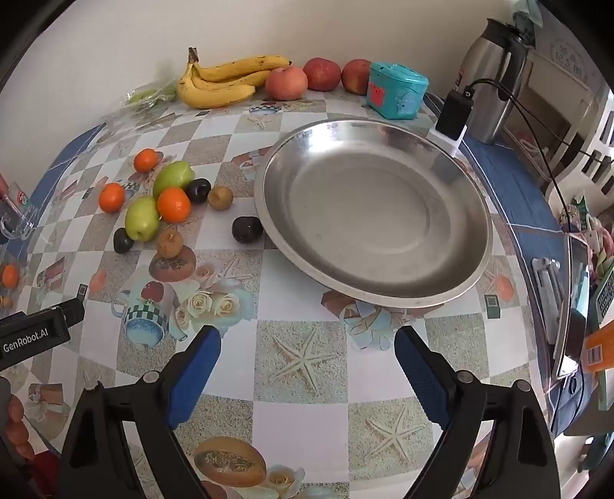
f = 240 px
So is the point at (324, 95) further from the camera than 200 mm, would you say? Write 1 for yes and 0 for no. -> 1
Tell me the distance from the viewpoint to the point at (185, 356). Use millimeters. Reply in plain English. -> It's about 77 mm away.
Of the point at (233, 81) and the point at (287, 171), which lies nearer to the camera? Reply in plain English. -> The nearer one is the point at (287, 171).
